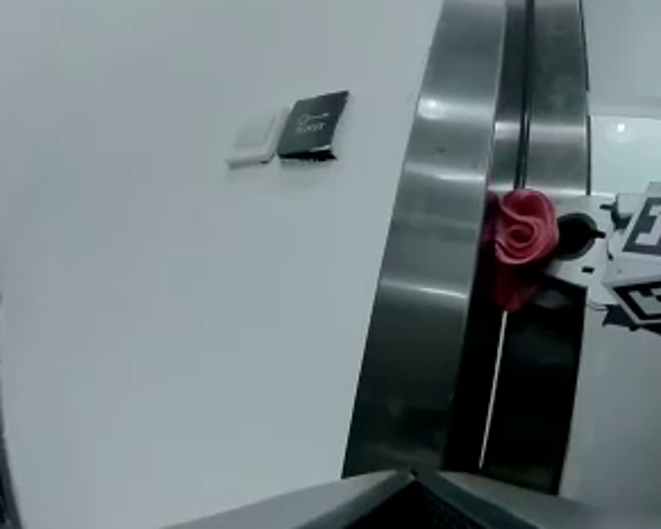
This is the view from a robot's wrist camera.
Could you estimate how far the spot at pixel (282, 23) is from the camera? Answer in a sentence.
It's 60.0 centimetres away.
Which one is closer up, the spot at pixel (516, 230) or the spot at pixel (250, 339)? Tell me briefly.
Going with the spot at pixel (516, 230).
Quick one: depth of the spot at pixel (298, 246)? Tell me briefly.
Close to 40.7 centimetres.
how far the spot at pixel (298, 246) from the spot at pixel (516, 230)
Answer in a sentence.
It's about 24.1 centimetres.
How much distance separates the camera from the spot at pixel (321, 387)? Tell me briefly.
33.6 centimetres from the camera.
